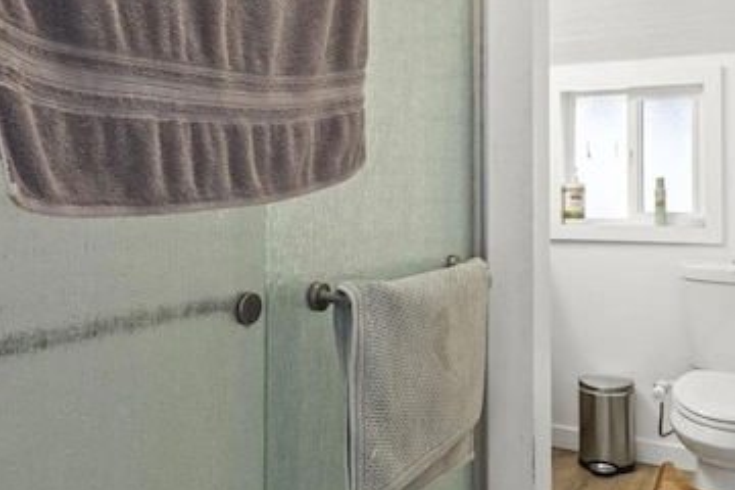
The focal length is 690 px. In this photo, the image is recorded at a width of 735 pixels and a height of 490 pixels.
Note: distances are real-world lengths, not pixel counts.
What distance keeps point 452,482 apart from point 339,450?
1.27ft

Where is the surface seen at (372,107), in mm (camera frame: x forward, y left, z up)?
(1120, -10, 228)

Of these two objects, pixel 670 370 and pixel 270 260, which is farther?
pixel 670 370

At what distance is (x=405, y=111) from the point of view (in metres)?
1.21

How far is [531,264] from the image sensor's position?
141 cm

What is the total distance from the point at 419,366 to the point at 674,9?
1885 mm

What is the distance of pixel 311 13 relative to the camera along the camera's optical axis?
0.82m

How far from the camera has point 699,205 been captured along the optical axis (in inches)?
109

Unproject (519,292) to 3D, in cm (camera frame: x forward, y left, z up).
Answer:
(142, -32, -10)

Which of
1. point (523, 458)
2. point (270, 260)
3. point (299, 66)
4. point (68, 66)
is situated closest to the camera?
point (68, 66)

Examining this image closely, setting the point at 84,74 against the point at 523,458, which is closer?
the point at 84,74

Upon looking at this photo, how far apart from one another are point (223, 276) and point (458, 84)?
0.72 metres

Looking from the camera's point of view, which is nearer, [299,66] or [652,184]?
[299,66]

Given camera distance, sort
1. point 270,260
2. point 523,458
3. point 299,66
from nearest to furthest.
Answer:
1. point 299,66
2. point 270,260
3. point 523,458

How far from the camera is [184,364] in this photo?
0.83 m

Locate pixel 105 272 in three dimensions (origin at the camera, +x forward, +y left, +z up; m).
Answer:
(0.74, 0.26, -0.03)

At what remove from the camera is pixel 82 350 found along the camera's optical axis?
72cm

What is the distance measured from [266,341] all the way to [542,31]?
0.91 m

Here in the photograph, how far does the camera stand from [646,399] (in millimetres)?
2800

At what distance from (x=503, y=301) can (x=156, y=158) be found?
952 millimetres

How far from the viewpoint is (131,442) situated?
0.78 m

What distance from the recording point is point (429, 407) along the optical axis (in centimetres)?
110

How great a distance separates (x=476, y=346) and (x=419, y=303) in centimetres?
26
